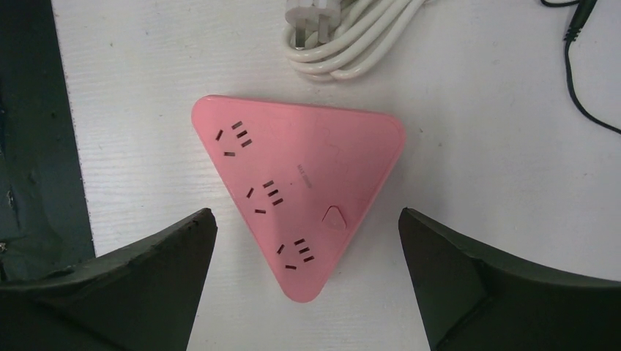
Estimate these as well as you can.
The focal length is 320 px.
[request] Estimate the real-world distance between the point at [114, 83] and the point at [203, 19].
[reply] The point at [114, 83] and the point at [203, 19] are 8.3 centimeters apart.
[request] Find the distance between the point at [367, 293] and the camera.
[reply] The distance from the camera to the point at [367, 293] is 23.5 centimeters.
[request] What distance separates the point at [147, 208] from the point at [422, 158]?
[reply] In the real scene, the point at [147, 208] and the point at [422, 158] are separated by 20.9 centimeters, point to point.
